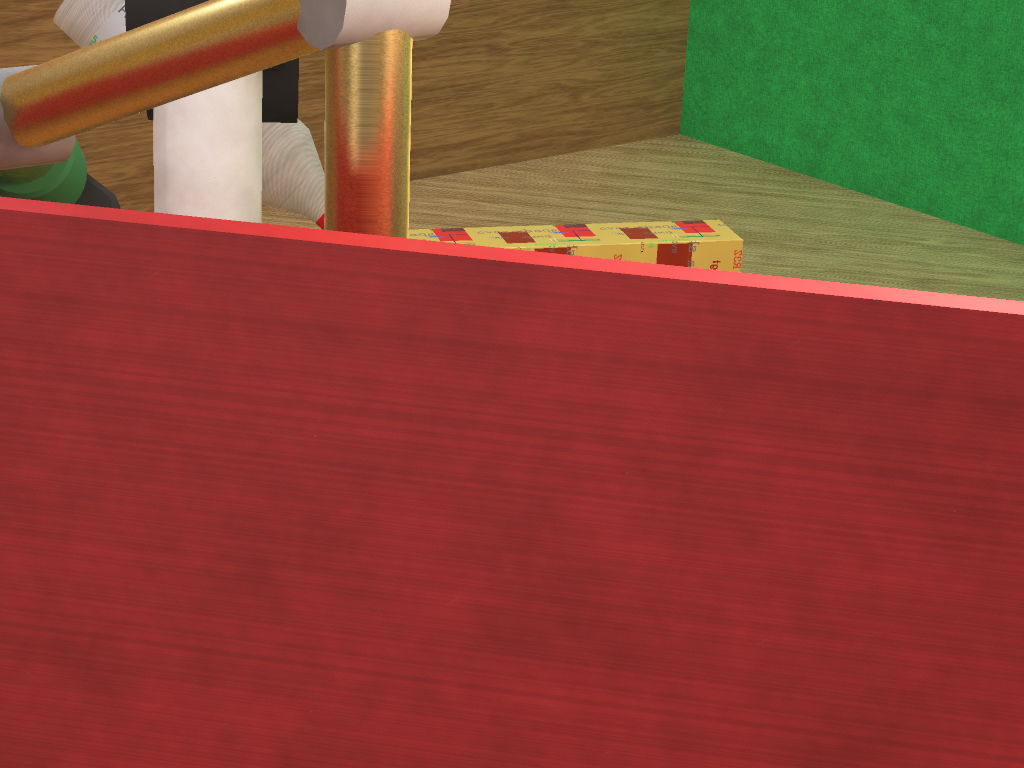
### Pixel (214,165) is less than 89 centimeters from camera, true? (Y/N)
N

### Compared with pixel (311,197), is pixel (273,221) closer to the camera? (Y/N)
N

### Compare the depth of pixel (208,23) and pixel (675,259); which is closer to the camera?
Pixel (208,23)

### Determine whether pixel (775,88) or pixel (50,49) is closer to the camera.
Pixel (50,49)

